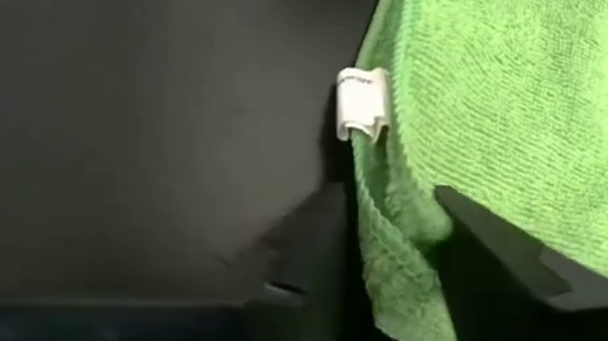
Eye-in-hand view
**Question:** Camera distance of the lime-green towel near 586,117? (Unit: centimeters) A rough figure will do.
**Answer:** approx. 15 cm

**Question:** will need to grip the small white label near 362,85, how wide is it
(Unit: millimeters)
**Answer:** approx. 14 mm

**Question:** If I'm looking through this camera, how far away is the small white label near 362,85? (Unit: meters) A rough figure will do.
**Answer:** approx. 0.12 m

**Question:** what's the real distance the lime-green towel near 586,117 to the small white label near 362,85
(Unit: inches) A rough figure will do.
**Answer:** approx. 3 in

